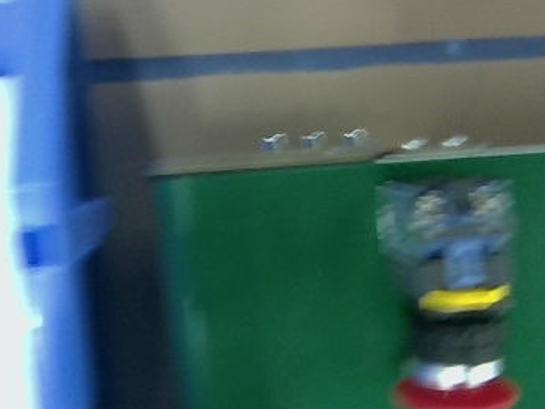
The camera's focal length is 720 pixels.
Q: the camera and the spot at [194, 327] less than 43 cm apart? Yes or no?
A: yes
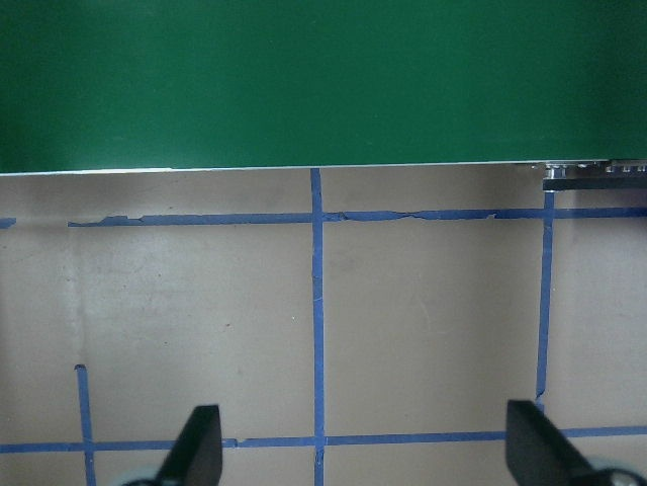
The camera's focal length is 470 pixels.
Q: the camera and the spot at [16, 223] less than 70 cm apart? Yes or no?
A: yes
